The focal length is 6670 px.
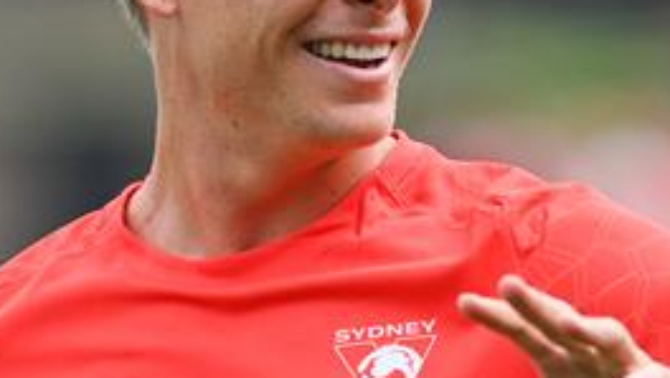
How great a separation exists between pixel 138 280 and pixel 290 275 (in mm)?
304

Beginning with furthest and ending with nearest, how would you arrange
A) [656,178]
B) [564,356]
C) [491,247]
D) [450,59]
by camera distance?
1. [450,59]
2. [656,178]
3. [491,247]
4. [564,356]

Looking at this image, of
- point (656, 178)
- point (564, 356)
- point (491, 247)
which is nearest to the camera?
point (564, 356)

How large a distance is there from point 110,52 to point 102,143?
101cm

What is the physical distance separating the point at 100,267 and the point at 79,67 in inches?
1930

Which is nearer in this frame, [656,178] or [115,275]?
[115,275]

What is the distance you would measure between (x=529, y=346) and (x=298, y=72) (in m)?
1.61

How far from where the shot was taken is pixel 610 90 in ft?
201

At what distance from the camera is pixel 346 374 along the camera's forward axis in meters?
8.67

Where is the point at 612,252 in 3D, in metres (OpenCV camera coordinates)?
(0.35, 0.08, 8.38)

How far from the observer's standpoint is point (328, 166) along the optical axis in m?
9.12

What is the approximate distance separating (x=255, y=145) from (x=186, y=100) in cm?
26

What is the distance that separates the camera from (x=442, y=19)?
63088mm

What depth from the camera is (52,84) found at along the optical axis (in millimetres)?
58124

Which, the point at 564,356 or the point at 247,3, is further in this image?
the point at 247,3

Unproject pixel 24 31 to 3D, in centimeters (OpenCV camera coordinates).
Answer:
(-272, -138, 5844)

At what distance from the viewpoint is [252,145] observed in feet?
29.8

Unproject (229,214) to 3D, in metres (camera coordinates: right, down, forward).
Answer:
(-0.14, 0.03, 9.18)

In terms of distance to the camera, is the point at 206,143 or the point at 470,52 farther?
the point at 470,52

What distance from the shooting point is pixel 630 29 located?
6549 cm

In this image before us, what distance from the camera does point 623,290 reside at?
8.30 m

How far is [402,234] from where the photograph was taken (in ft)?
29.1

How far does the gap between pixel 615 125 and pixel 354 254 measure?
43.0m
